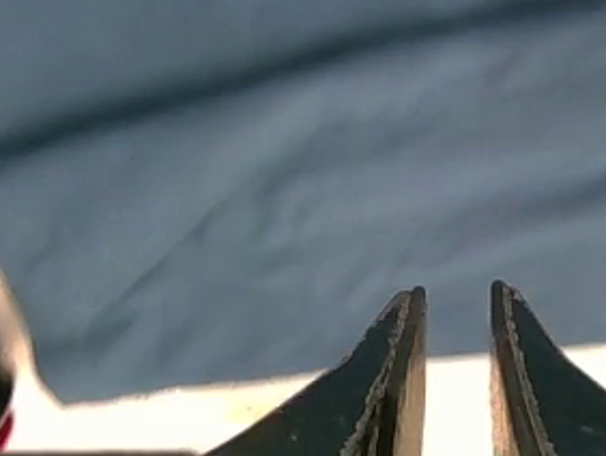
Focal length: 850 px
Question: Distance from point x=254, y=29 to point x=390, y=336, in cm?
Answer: 12.1

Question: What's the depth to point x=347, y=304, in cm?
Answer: 27.0

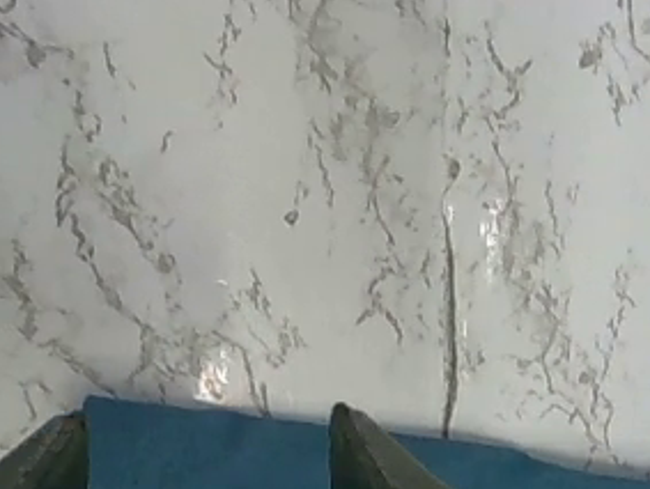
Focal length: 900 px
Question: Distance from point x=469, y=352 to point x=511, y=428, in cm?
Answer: 2.3

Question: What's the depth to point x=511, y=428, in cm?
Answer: 21.1

